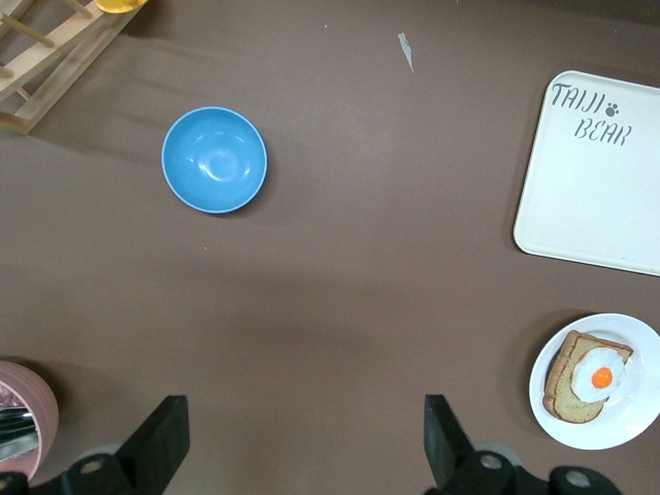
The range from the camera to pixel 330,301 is 60 cm.
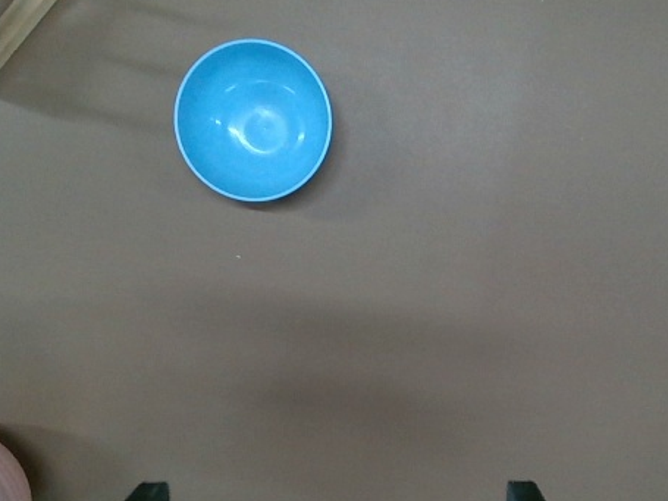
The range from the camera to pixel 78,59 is 55 cm.
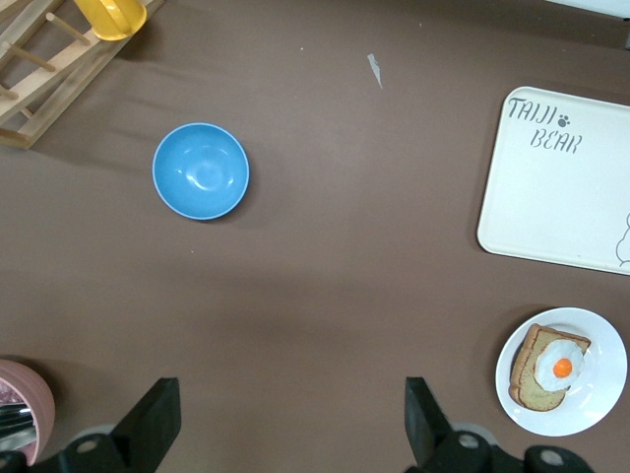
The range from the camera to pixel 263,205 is 59 cm.
